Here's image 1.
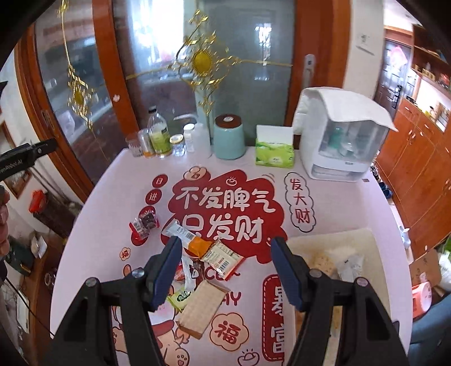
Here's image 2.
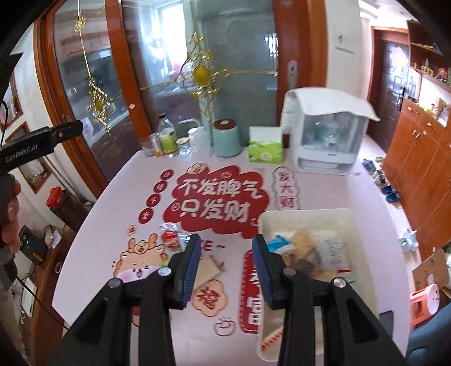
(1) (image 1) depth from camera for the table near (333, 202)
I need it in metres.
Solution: 0.460 m
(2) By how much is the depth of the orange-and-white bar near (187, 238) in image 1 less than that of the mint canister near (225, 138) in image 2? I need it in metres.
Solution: 0.230 m
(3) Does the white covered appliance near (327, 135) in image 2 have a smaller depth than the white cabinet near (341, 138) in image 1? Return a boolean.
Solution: false
